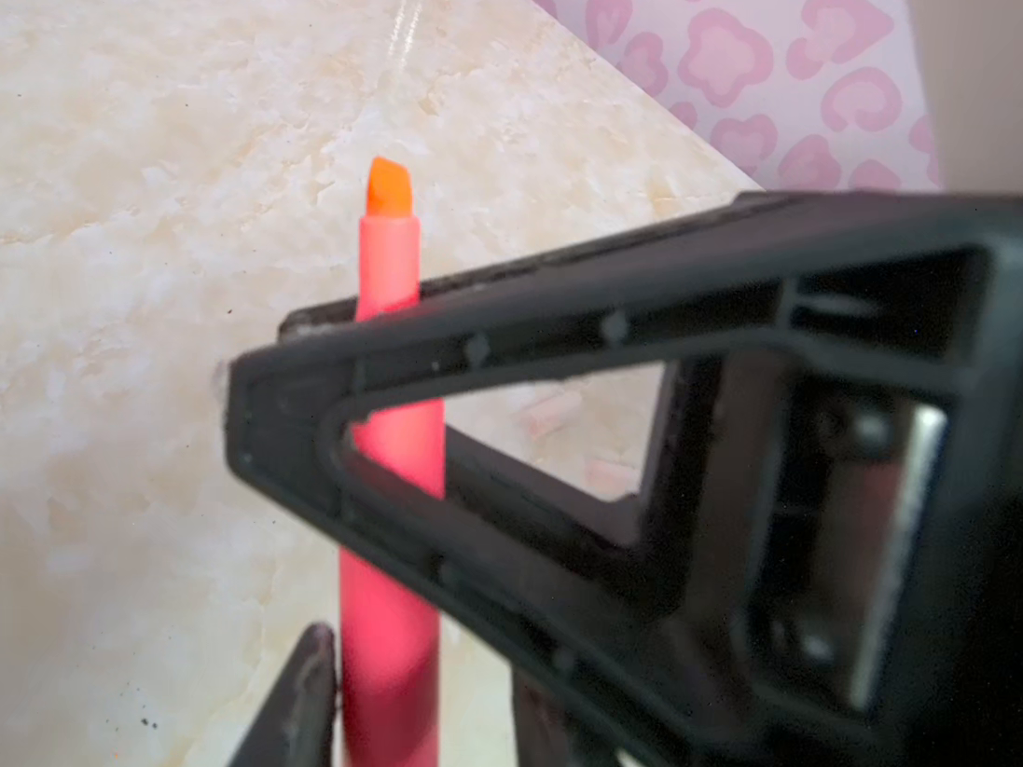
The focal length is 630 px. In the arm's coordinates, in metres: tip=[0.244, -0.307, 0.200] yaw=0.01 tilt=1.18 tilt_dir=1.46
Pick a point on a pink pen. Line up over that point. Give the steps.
Pink pen: pixel (386, 616)
Where the gripper would land: (417, 661)
Offset right in the image ≈ -0.008 m
Offset up in the image ≈ 0.003 m
Image right, in the arm's axes = (cos(yaw), sin(yaw)) = (cos(0.01), sin(0.01)) = (1.000, 0.010)
Image up, in the arm's axes = (-sin(yaw), cos(yaw)) = (-0.010, 1.000)
Move = offset right × image right + offset up × image up = -0.008 × (1.000, 0.010) + 0.003 × (-0.010, 1.000) = (-0.008, 0.003) m
New position = tip + move = (0.244, -0.307) + (-0.008, 0.003) = (0.236, -0.304) m
Distance to move = √((-0.008)² + 0.003²) = 0.009 m
Lined up to begin with (within 0.02 m)? 0.009 < 0.02, so yes
